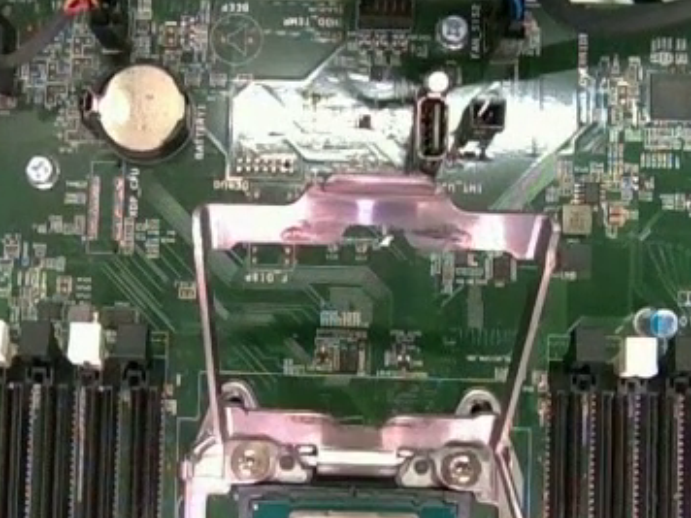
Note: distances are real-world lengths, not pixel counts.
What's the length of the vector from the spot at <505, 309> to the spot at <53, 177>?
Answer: 10.9cm
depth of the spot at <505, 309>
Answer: 17.7cm
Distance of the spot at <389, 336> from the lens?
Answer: 17.6cm
